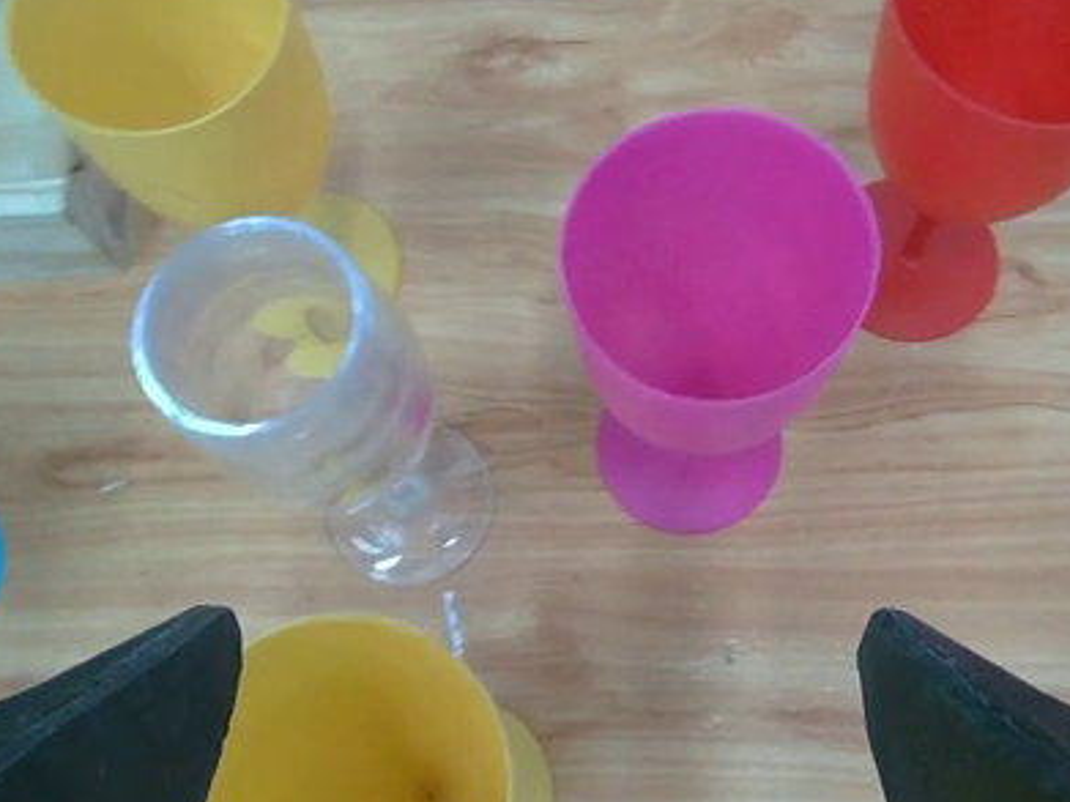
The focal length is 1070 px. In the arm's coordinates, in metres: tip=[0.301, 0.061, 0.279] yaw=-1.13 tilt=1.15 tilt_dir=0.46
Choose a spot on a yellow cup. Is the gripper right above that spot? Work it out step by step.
Yellow cup: at (376, 792)
Where the gripper would land: (610, 747)
Error right in the picture ≈ -0.069 m
Error up in the picture ≈ -0.018 m
Picture right, in the arm's axes = (cos(yaw), sin(yaw)) = (cos(-1.13), sin(-1.13)) = (0.427, -0.904)
Picture up, in the arm's axes = (-sin(yaw), cos(yaw)) = (0.904, 0.427)
Move = error right · picture right + error up · picture up = -0.069 · (0.427, -0.904) + (-0.018) · (0.904, 0.427) = (-0.046, 0.055) m
Target = tip + move = (0.301, 0.061) + (-0.046, 0.055) = (0.255, 0.116) m
Length of the move = √((-0.046)² + 0.055²) = 0.072 m
Lined up (within 0.02 m)? 0.072 ≥ 0.02, so no
